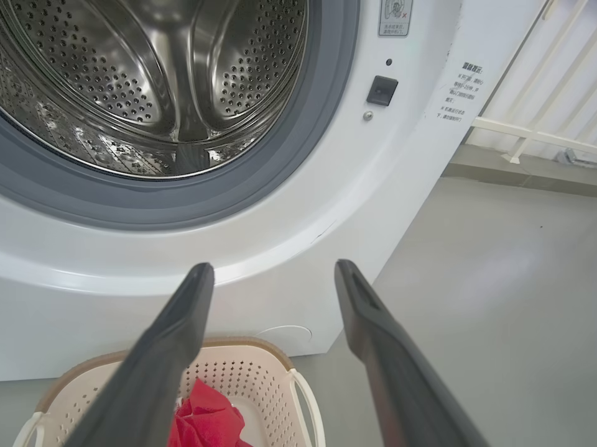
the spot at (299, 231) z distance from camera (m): 0.332
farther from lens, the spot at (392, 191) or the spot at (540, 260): spot at (540, 260)
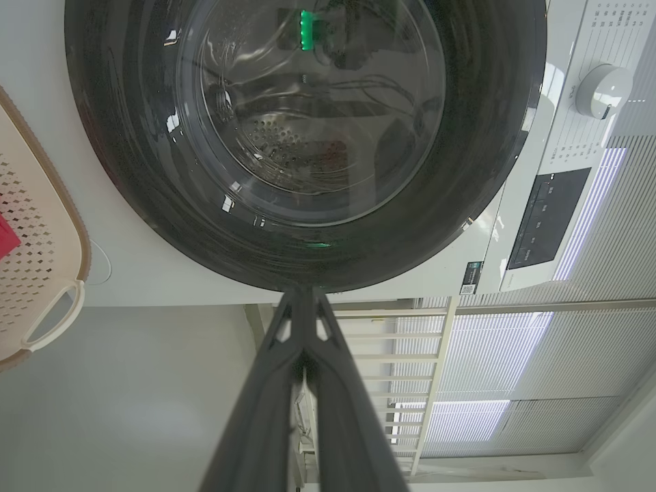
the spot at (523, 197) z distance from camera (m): 0.431
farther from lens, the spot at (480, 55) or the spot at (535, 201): spot at (535, 201)
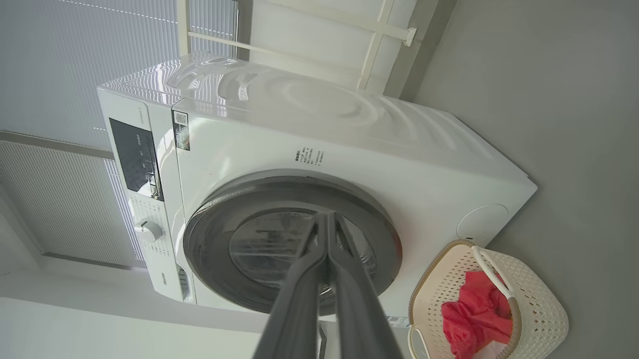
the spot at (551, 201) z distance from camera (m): 0.444
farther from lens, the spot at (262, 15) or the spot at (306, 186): spot at (262, 15)
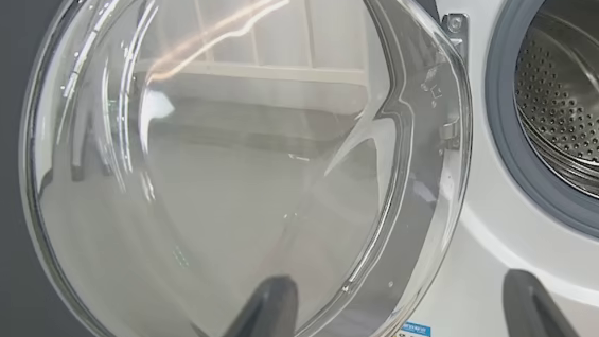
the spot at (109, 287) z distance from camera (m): 0.282
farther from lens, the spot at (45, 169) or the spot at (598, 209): spot at (598, 209)
